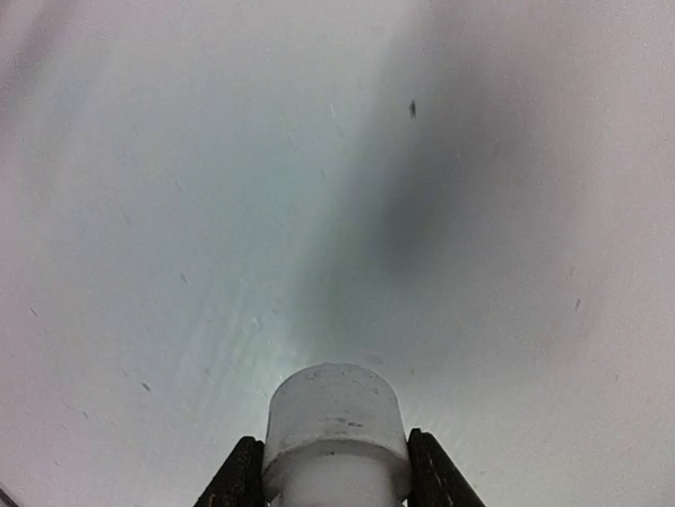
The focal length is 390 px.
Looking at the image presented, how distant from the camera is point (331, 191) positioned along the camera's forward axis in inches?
5.64

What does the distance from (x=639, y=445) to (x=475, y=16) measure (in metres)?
0.209

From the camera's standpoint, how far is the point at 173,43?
0.486 feet

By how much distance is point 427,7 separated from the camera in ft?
0.442

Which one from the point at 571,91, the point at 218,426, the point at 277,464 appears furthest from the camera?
the point at 218,426

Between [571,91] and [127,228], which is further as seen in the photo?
[127,228]

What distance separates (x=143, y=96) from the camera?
151mm

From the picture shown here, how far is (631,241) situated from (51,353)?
28.3cm

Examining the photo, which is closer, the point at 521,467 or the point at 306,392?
the point at 306,392

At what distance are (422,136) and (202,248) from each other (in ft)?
0.314

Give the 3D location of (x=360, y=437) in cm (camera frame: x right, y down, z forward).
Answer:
(0.5, 3.9, 7.7)

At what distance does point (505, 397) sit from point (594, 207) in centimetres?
8.4

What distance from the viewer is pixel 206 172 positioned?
0.488 ft

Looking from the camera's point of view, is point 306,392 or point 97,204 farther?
point 97,204

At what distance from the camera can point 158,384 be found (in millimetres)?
157

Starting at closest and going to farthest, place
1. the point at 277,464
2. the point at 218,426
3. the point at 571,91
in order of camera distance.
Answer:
the point at 277,464 < the point at 571,91 < the point at 218,426

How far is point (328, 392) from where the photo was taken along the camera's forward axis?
0.092m

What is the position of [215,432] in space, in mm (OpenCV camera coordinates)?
(-54, 80, 155)

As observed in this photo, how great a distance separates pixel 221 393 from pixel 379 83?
0.463 feet

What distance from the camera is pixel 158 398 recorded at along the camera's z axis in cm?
15.8

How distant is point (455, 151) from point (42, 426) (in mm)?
264

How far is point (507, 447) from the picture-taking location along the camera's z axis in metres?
0.141

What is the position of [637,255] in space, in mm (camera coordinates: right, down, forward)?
(125, 0, 130)
